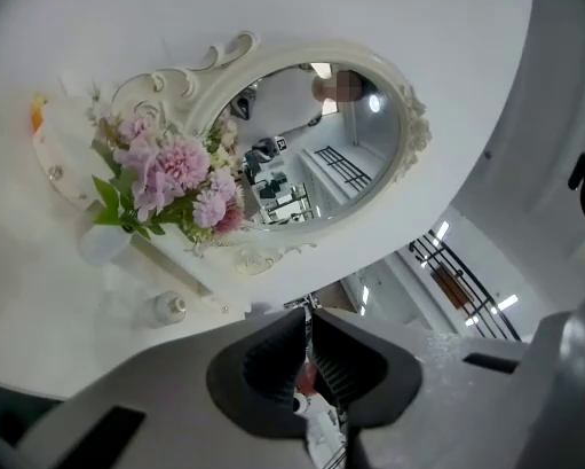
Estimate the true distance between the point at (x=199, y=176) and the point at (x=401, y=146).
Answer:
about 522 mm
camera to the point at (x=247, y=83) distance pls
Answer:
about 244 mm
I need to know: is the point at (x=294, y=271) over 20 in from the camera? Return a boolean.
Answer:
true
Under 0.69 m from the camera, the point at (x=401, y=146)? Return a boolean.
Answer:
true
